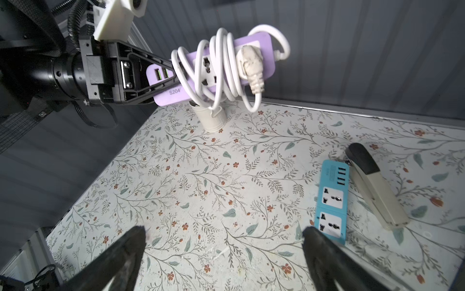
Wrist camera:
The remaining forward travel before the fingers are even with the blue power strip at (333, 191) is 0.190 meters.
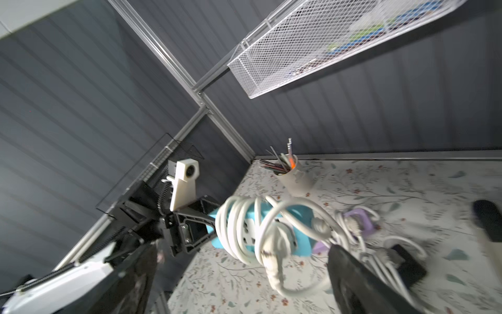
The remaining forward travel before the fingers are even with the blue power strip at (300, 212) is 0.075 meters.
